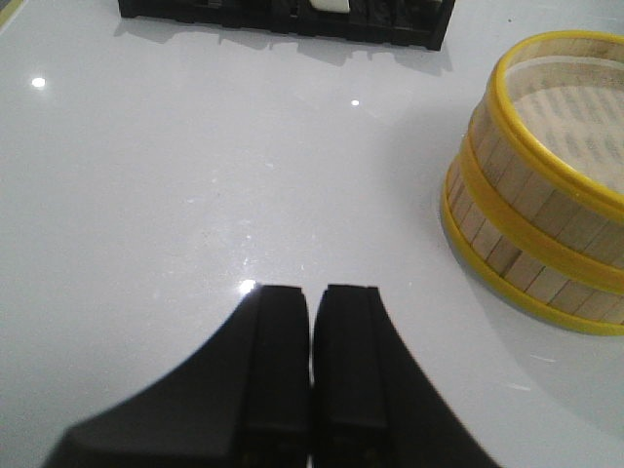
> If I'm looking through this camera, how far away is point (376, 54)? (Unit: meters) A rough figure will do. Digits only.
0.60
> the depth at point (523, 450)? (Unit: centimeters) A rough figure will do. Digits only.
31
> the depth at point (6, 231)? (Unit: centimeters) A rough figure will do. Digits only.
38
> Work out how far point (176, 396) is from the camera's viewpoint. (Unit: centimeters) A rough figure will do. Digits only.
7
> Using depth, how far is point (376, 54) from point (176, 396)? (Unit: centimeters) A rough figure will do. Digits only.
59
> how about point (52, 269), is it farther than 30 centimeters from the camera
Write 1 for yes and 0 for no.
1
